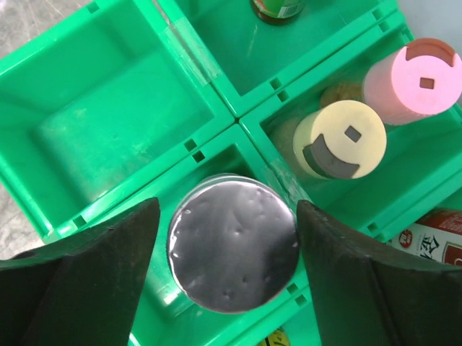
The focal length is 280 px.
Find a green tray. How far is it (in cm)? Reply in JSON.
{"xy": [103, 111], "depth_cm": 26.0}
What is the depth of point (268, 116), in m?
0.193
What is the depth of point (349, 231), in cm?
9.8
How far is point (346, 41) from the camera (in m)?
0.196
